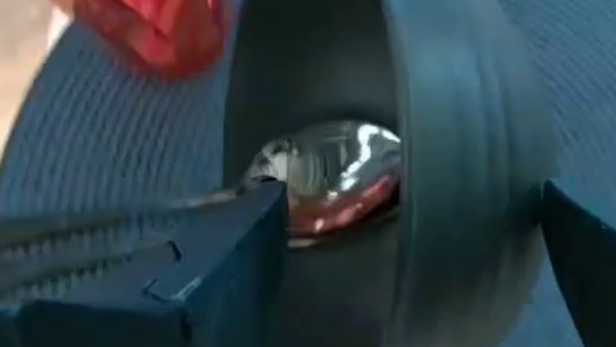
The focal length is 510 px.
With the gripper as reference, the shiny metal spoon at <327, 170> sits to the left.
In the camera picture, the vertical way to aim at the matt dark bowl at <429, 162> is up.
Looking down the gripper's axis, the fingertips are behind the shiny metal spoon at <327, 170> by three centimetres.
